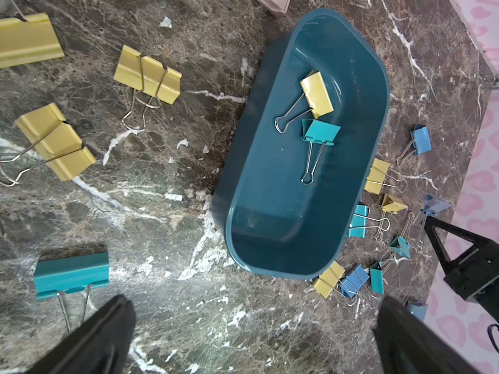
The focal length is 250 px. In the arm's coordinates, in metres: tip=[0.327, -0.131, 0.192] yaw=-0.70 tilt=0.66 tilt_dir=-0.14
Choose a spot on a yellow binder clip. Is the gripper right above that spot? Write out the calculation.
Yellow binder clip: pixel (56, 141)
Spot straight below the gripper: (151, 198)
Offset right in the image: about -0.066 m
Offset up in the image: about 0.054 m
Image right, in the arm's axes = (cos(yaw), sin(yaw)) = (cos(-0.70), sin(-0.70)) = (0.765, -0.644)
Image up, in the arm's axes = (-sin(yaw), cos(yaw)) = (0.644, 0.765)
Move = offset right * image right + offset up * image up = -0.066 * (0.765, -0.644) + 0.054 * (0.644, 0.765) = (-0.016, 0.084) m
Target = tip + move = (0.327, -0.131) + (-0.016, 0.084) = (0.311, -0.047) m
Distance to move = sqrt((-0.016)^2 + 0.084^2) = 0.086 m
Lined up (within 0.02 m)? 0.086 >= 0.02, so no
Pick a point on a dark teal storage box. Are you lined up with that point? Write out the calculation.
Dark teal storage box: pixel (282, 221)
Spot straight below the gripper: (151, 198)
Offset right in the image: about 0.157 m
Offset up in the image: about -0.050 m
Image right, in the arm's axes = (cos(yaw), sin(yaw)) = (cos(-0.70), sin(-0.70)) = (0.765, -0.644)
Image up, in the arm's axes = (-sin(yaw), cos(yaw)) = (0.644, 0.765)
Move = offset right * image right + offset up * image up = 0.157 * (0.765, -0.644) + (-0.050) * (0.644, 0.765) = (0.088, -0.139) m
Target = tip + move = (0.327, -0.131) + (0.088, -0.139) = (0.415, -0.270) m
Distance to move = sqrt(0.088^2 + (-0.139)^2) = 0.165 m
Lined up (within 0.02 m)? 0.165 >= 0.02, so no
